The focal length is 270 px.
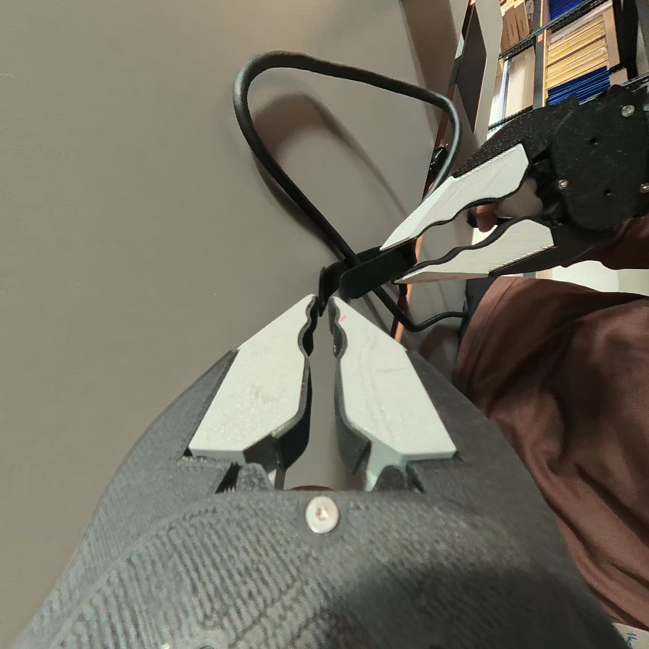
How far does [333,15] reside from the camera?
21.5cm

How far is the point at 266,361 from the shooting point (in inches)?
3.57

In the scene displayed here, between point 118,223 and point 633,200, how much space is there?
10.73 inches

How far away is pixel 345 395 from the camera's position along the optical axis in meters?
0.08

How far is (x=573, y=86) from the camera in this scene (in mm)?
1812

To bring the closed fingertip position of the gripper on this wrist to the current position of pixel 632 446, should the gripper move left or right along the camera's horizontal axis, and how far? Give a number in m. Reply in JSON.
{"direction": "right", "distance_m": 0.263}

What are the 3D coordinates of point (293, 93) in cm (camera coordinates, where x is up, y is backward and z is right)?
(15.6, -18.4, -2.1)

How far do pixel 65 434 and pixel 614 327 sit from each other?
43.5 centimetres

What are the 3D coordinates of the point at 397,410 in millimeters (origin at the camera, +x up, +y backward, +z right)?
(-23, -74, 20)

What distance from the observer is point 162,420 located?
0.07m

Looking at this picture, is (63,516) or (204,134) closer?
(63,516)

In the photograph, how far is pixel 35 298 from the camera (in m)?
0.10

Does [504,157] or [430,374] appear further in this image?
[504,157]

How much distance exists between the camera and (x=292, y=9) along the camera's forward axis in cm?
18.4

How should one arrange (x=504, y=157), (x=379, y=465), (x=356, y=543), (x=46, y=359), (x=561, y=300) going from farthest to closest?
(x=561, y=300) → (x=504, y=157) → (x=46, y=359) → (x=379, y=465) → (x=356, y=543)

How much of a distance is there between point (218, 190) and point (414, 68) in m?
0.33

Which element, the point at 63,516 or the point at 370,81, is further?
the point at 370,81

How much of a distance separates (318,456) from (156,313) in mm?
139

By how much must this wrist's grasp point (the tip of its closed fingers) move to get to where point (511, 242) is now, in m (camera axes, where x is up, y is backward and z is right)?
(0.039, -0.027, 0.123)

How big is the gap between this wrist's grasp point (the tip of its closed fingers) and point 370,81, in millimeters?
183

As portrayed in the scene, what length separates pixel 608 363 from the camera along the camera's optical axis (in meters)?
0.27

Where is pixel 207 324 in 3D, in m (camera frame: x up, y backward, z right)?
(0.000, -0.138, -0.059)

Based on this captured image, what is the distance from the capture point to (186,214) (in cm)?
13.2

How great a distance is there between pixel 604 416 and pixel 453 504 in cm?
31.0

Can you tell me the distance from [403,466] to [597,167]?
0.692 feet

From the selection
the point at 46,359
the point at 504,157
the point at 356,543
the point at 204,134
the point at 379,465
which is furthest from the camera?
the point at 504,157

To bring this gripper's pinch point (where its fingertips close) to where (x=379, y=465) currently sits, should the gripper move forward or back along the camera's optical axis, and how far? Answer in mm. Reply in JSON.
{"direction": "back", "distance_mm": 84}
